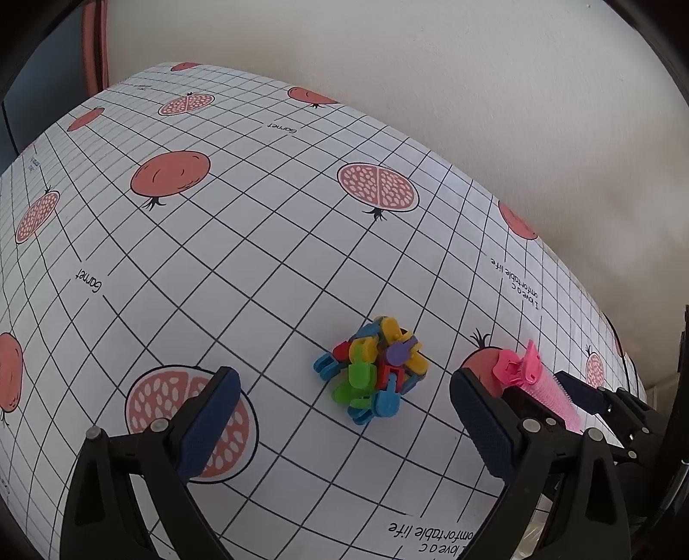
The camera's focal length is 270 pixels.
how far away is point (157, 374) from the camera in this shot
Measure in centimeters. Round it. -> 11 cm.
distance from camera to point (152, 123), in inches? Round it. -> 7 in.
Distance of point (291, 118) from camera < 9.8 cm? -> No.
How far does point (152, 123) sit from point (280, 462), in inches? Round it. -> 13 in.
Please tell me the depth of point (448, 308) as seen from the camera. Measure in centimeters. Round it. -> 17 cm.
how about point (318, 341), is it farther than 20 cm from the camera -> No.
